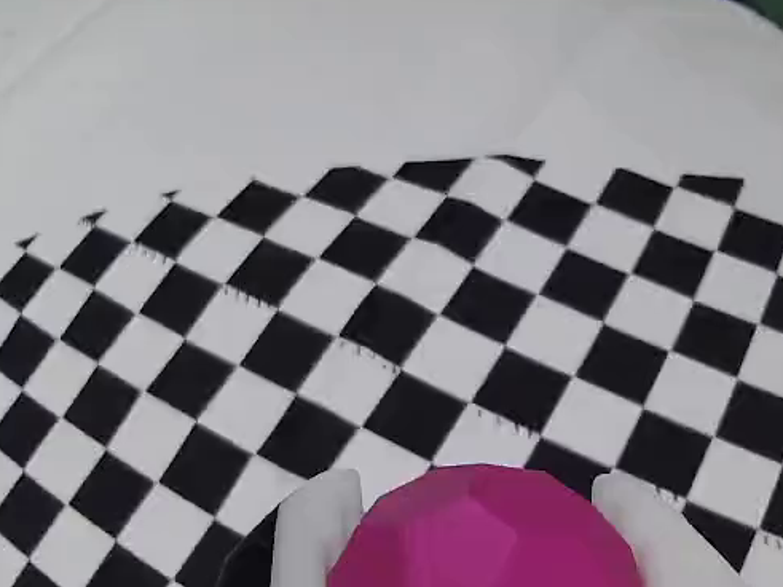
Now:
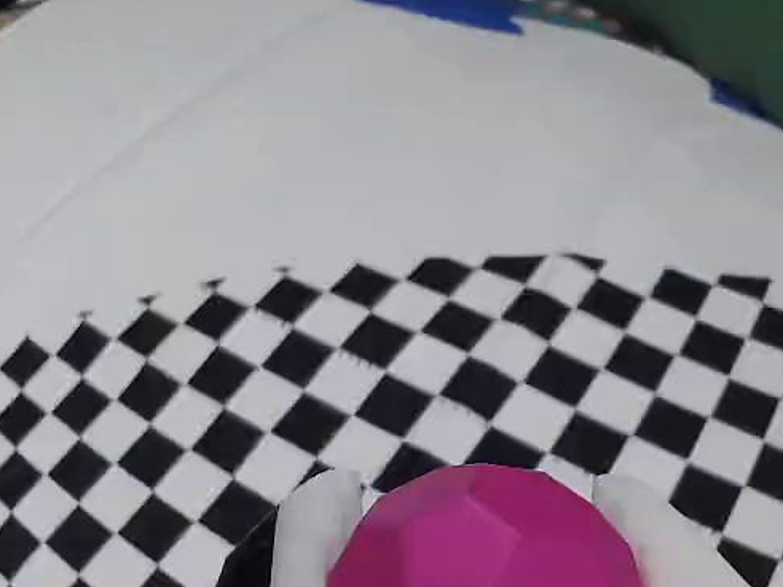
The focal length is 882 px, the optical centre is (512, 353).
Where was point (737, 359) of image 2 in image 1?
[704, 278]
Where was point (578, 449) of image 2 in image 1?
[508, 394]
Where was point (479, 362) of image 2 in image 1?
[388, 293]
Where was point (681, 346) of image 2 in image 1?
[636, 263]
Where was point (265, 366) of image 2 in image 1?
[147, 310]
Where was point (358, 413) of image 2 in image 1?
[247, 362]
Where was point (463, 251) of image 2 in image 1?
[375, 161]
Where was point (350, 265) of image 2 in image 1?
[244, 183]
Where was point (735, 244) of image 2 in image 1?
[699, 140]
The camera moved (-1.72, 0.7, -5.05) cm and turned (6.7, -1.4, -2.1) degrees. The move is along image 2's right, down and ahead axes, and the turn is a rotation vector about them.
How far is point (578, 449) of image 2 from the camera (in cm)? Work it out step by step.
Match in image 1: (508, 394)
Lens distortion: small
Without the rotation = (508, 394) rotated by (-6.7, 1.4, 2.1) degrees = (526, 499)
Disparity in x = 526 - 578 = -52 px
Pixels from centre = 526 - 512 = 14 px
Depth = (focal length * move right - pixels from centre * move ahead) / disparity = (882 * (-1.72) - 14 * (-5.05)) / (-52) = (-1517.04 - (-70.7)) / (-52) = -1446.34 / (-52) = 27.8 cm
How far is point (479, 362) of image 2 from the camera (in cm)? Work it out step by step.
Match in image 1: (388, 293)
Lens distortion: small
Without the rotation = (388, 293) rotated by (-6.7, 1.4, 2.1) degrees = (410, 392)
Disparity in x = 410 - 479 = -69 px
Pixels from centre = 410 - 512 = -102 px
Depth = (focal length * move right - pixels from centre * move ahead) / disparity = (882 * (-1.72) - (-102) * (-5.05)) / (-69) = (-1517.04 - 515.1) / (-69) = -2032.14 / (-69) = 29.5 cm
